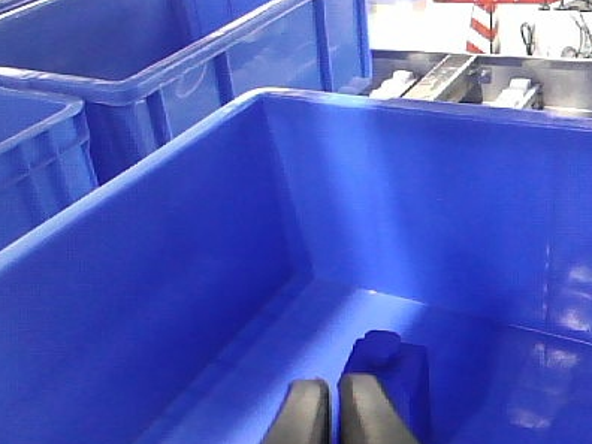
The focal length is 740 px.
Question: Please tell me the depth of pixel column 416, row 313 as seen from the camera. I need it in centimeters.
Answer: about 58.0 centimeters

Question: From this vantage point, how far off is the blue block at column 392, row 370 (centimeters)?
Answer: about 42.2 centimeters

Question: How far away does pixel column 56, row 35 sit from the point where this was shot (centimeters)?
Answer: about 97.7 centimeters

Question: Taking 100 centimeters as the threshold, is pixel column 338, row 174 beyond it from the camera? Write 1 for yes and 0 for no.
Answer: 0

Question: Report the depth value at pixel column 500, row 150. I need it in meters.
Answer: about 0.486 meters

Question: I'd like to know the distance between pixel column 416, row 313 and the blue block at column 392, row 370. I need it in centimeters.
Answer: about 16.4 centimeters

